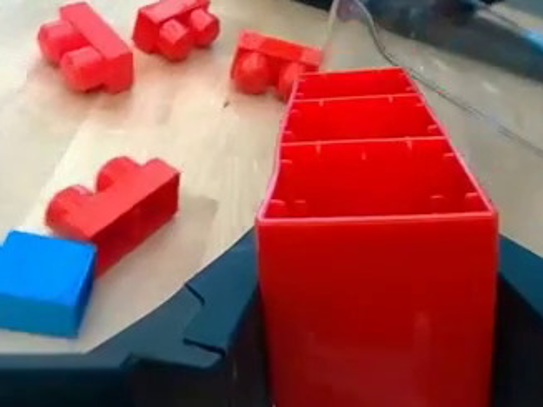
Sharing only one half of the picture, left or right, which half would mostly show the blue block at pixel (24, 279)?
left
To focus on the long red block at pixel (82, 45) instead of the blue block at pixel (24, 279), should a photographer set the lens farther or nearer?
farther
Suppose both were swapped for identical balls at the same spots. Which ball would appear larger, the long red block at pixel (82, 45) or the blue block at pixel (24, 279)?
the blue block
